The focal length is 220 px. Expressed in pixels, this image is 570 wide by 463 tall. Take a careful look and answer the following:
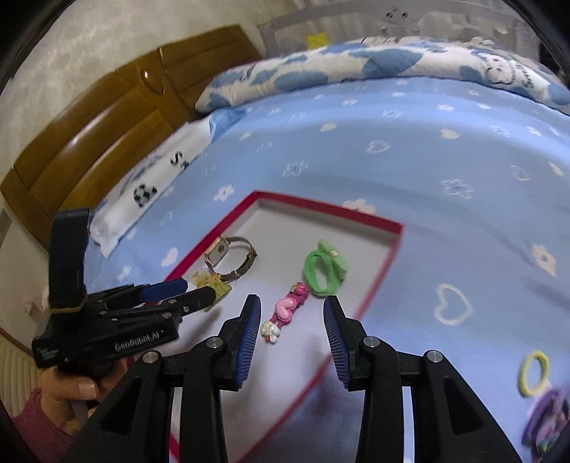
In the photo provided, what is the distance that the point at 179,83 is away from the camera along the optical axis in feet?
2.583

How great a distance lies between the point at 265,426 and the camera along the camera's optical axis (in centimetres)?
12.6

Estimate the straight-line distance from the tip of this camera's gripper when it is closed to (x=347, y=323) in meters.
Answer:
0.045

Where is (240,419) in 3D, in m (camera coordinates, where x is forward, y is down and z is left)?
(0.134, 0.143, 0.039)

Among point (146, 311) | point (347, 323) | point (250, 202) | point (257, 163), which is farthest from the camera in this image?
point (257, 163)

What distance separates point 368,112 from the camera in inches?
15.38

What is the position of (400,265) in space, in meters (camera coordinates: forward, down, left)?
(0.180, 0.019, -0.101)

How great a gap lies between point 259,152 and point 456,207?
0.377 meters

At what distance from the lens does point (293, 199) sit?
26.3cm

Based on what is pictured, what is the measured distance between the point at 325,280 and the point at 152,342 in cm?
15.2

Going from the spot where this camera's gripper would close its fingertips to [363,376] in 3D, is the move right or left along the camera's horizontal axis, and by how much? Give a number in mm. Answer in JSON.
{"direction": "right", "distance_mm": 26}

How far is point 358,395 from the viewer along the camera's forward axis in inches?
4.90

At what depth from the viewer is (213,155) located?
53.8cm

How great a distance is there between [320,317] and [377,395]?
4.98 inches

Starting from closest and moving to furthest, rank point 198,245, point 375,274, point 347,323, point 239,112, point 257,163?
point 347,323 < point 375,274 < point 198,245 < point 257,163 < point 239,112

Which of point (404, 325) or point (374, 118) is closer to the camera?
point (404, 325)

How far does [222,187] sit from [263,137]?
18.4 centimetres

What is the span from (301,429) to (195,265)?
0.223 metres

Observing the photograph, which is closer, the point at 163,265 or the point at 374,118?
the point at 163,265

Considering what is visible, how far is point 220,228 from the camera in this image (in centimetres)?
27.9

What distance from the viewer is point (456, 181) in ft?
0.680

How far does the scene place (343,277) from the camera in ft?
0.606

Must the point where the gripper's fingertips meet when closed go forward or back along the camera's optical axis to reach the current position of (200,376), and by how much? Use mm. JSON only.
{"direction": "back", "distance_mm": 70}

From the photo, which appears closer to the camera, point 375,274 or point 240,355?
point 240,355

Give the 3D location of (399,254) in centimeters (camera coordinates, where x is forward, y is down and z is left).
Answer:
(18.7, 1.0, -10.4)

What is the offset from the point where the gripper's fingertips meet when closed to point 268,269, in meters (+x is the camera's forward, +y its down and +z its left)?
(0.102, -0.010, 0.023)

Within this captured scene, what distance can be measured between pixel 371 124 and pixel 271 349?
40.6cm
